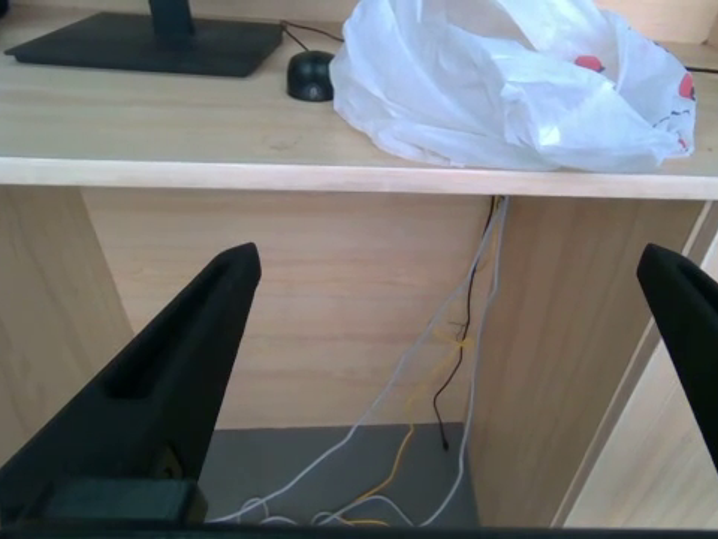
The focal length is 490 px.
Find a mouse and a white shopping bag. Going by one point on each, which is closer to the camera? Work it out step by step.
Mouse: at (308, 66), depth ≈ 43.0 cm
White shopping bag: at (525, 84), depth ≈ 29.6 cm
Compare the depths: 29.6 < 43.0
Closer to the camera: white shopping bag
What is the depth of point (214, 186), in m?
0.330
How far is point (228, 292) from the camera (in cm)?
10.7
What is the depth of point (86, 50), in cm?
47.0
